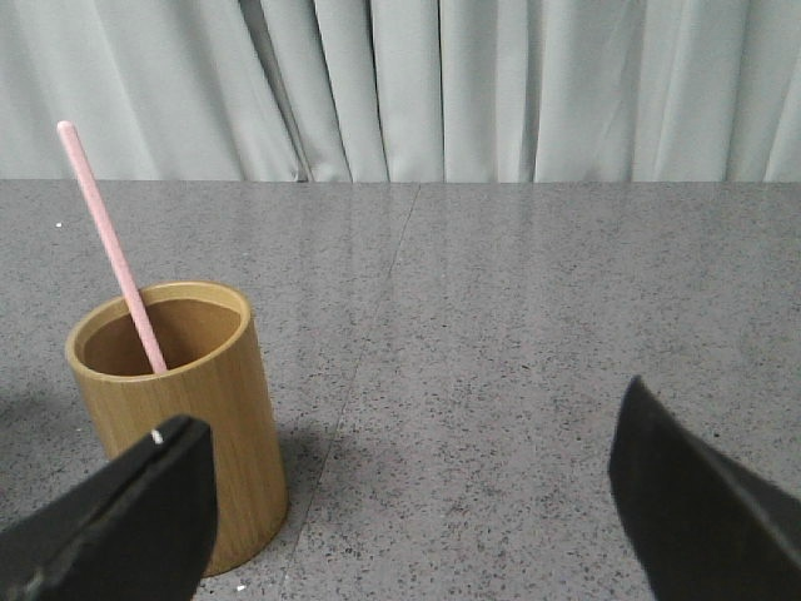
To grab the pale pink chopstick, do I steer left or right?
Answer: left
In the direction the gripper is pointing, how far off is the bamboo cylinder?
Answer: 13.9 cm
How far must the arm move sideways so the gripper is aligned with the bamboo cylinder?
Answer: left: 8.4 cm
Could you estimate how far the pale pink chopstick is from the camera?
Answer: 29.8 cm
